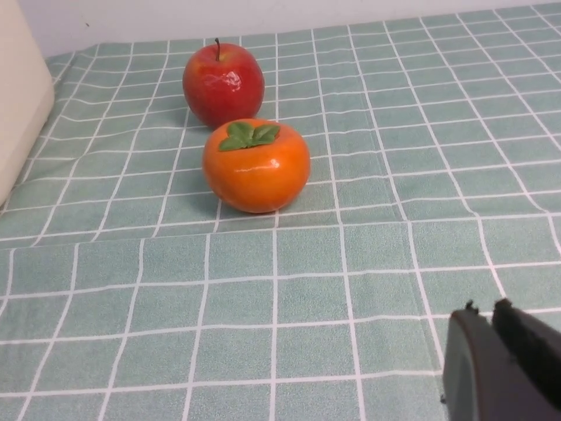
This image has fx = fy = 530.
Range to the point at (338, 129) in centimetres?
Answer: 53
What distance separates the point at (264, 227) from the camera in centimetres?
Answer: 42
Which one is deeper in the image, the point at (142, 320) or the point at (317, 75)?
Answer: point at (317, 75)
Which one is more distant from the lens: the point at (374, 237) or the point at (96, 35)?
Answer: point at (96, 35)
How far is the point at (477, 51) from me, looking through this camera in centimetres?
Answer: 64
